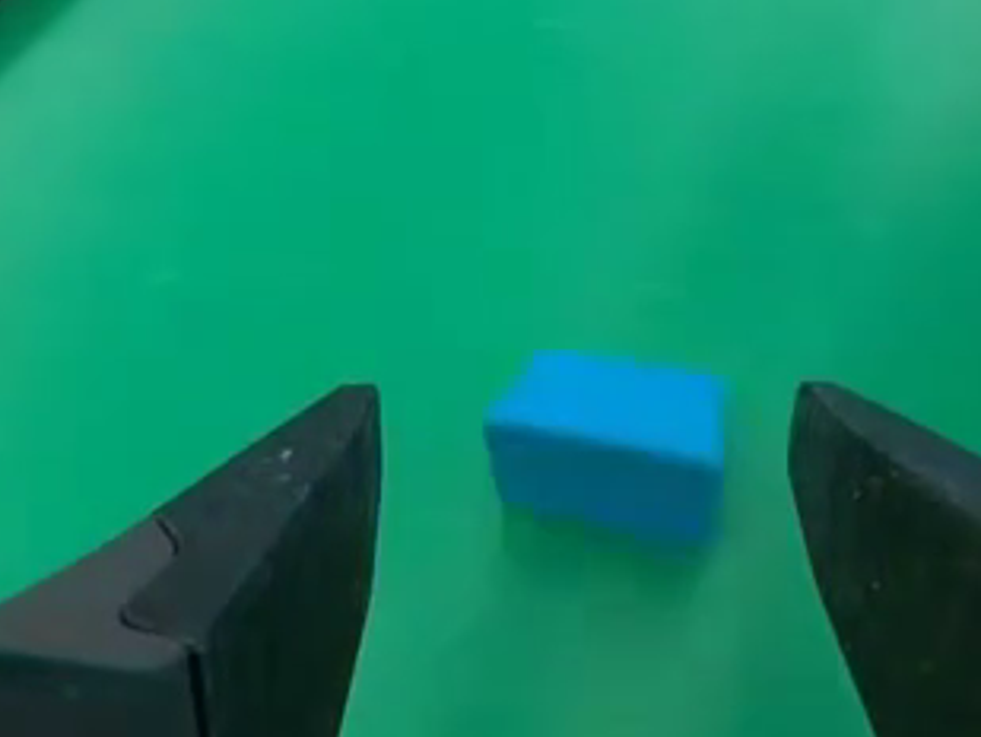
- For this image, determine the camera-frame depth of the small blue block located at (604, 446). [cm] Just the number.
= 13.2
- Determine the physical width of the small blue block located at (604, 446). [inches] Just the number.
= 1.2
